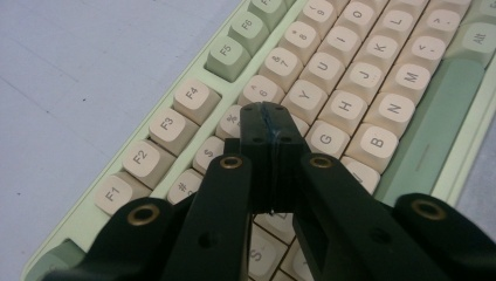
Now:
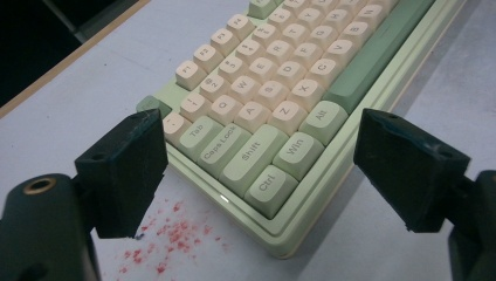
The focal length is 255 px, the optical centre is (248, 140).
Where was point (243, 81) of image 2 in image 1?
hidden
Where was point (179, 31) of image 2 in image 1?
[94, 41]
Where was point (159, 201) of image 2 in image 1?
out of view
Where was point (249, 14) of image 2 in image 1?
[209, 67]
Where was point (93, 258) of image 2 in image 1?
on the gripper
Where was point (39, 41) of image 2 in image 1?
out of view
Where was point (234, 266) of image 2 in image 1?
out of view
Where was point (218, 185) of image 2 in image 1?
out of view
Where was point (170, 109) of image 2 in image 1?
hidden
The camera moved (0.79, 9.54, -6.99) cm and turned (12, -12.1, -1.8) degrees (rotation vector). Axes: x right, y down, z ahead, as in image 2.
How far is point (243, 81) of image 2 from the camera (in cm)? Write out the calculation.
In image 1: hidden, so can't triangulate
Depth by eye ≈ 16.5 cm
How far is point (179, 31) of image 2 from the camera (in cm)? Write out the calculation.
In image 1: (94, 41)
Lens distortion: small
With the camera's turn undone = (94, 41) rotated by (-12, 12.1, 1.8) degrees = (168, 102)
Parallax in y = 102 − 31 = 71 px
Pixels from centre = 102 − 140 = -38 px
Depth = (focal length × move down − pixels from centre × move ahead) / parallax = (255 × 9.54 − (-38) × (-6.99)) / 71 = (2432.7 − 265.62) / 71 = 2167.08 / 71 = 30.5 cm
